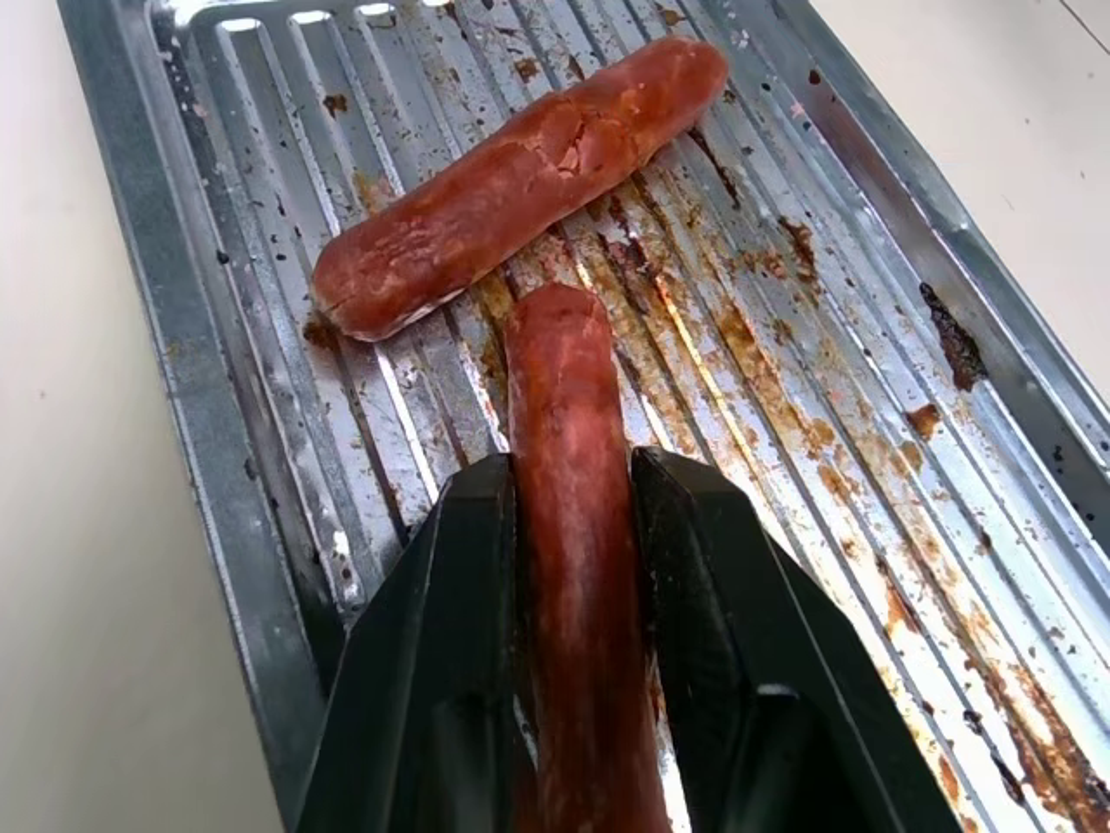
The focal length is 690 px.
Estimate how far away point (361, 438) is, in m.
0.104
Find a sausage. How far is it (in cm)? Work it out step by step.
Position in the image: (580, 139)
Endpoints: (489, 137), (548, 224)
Size in the image = sqrt((548 - 489)^2 + (224 - 137)^2) = 105 px
Real size: about 1.7 cm
Distance = focal length * real size / size in the image = 690 * 1.7 / 105 = 11.2 cm
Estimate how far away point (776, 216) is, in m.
0.139
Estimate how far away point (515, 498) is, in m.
0.092
